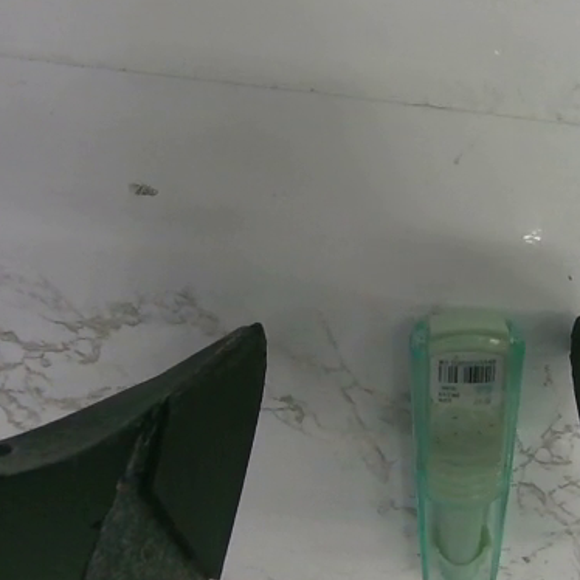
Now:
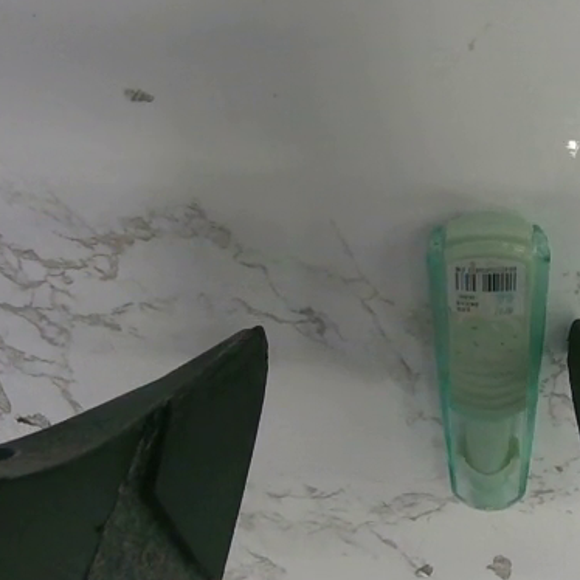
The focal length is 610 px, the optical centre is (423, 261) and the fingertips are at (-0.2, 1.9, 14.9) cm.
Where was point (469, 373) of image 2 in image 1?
[446, 462]
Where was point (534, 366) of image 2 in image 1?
[507, 455]
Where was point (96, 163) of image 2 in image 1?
[92, 250]
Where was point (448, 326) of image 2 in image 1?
[429, 416]
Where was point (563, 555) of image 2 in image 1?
out of view
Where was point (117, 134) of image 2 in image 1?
[116, 223]
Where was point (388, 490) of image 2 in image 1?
out of view
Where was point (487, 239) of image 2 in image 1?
[469, 334]
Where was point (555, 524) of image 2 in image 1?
out of view
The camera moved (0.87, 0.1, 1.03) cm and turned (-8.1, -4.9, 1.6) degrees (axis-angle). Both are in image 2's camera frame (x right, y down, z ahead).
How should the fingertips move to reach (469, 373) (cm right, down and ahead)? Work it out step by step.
Match in image 1: (446, 462)
Lens distortion: small
Corrected for the turn = (446, 462) rotated by (8.1, 4.9, -1.6) degrees = (501, 370)
Disparity in x = 501 - 469 = 32 px
Pixels from centre = 501 - 423 = 78 px
Depth = (focal length × move right - pixels from centre × move ahead) / disparity = (610 × 0.87 - 78 × 1.03) / 32 = (530.7 - 80.34) / 32 = 450.36 / 32 = 14.1 cm
Right of the camera = (x - centre x) × depth / focal length = (469 - 423) × 14.1 / 610 = 1.1 cm
Down from the camera = (y - centre y) × depth / focal length = (373 - 261) × 14.1 / 610 = 2.6 cm
Offset = (right, down, depth) - fingertips = (1.1, 2.6, 14.1) - (-0.2, 1.9, 14.9) = (1.3, 0.7, -0.8) cm
Between the fingers? yes
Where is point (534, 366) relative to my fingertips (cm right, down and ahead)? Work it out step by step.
Match in image 1: (507, 455)
Lens distortion: small
Corrected for the turn = (507, 455) rotated by (8.1, 4.9, -1.6) degrees = (561, 363)
Disparity in x = 561 - 534 = 27 px
Pixels from centre = 561 - 423 = 138 px
Depth = (focal length × move right - pixels from centre × move ahead) / disparity = (610 × 0.87 - 138 × 1.03) / 27 = (530.7 - 142.14) / 27 = 388.56 / 27 = 14.4 cm
Right of the camera = (x - centre x) × depth / focal length = (534 - 423) × 14.4 / 610 = 2.6 cm
Down from the camera = (y - centre y) × depth / focal length = (366 - 261) × 14.4 / 610 = 2.5 cm
Offset = (right, down, depth) - fingertips = (2.6, 2.5, 14.4) - (-0.2, 1.9, 14.9) = (2.8, 0.6, -0.5) cm
Between the fingers? maybe
